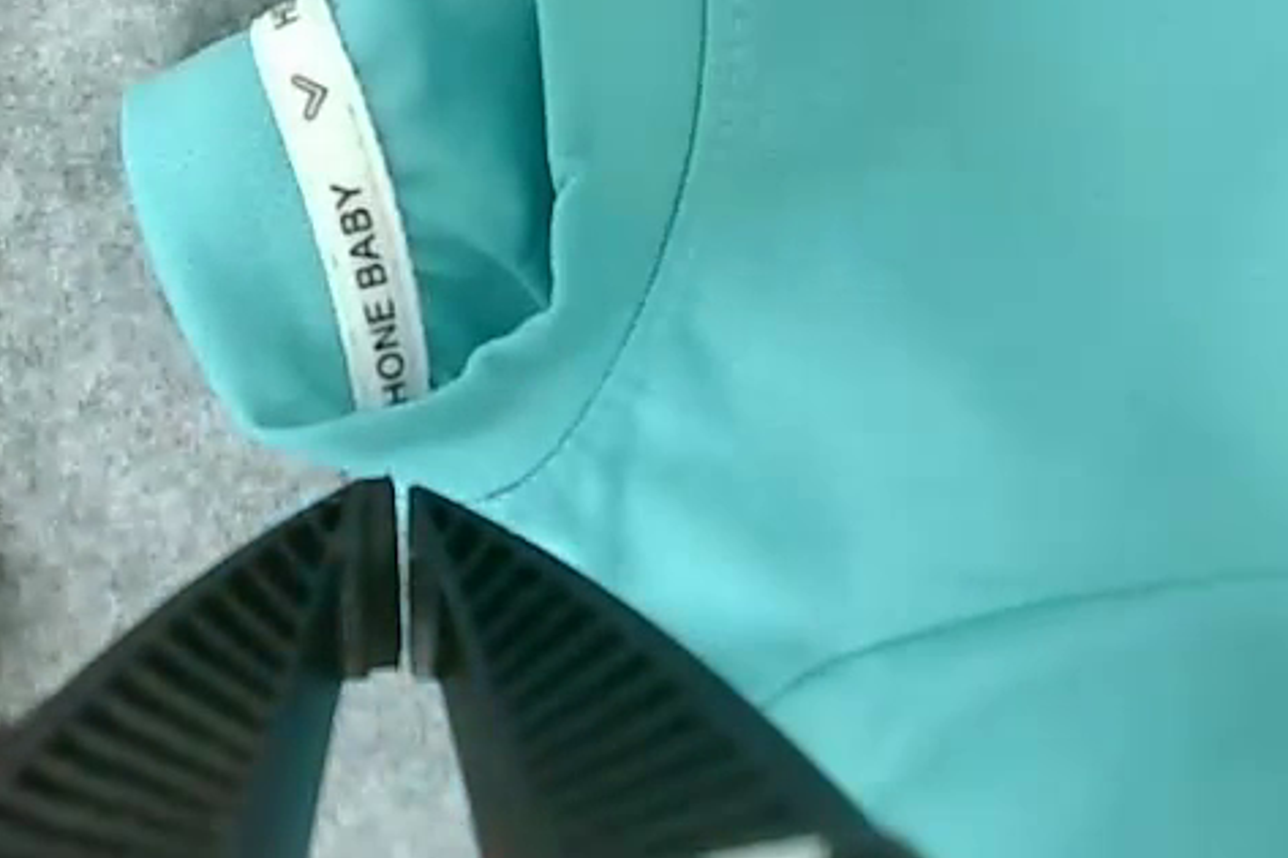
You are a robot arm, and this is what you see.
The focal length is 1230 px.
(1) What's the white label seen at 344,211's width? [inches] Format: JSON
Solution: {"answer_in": 0.4}
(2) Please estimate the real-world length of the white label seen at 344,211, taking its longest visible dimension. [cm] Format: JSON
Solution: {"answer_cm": 5.1}
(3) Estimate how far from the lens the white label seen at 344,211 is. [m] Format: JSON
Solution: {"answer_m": 0.150}
